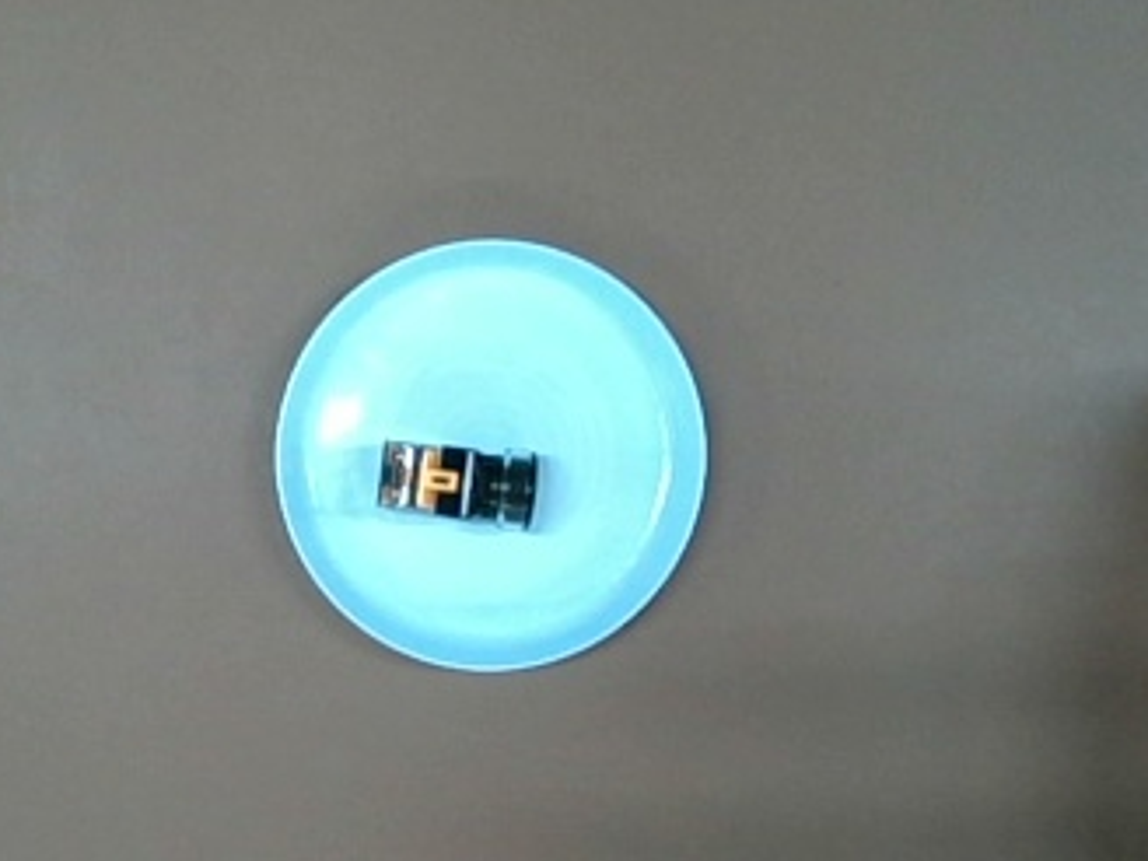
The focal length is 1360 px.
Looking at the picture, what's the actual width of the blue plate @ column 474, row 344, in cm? about 18.7 cm
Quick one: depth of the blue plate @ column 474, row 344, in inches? about 23.5 in
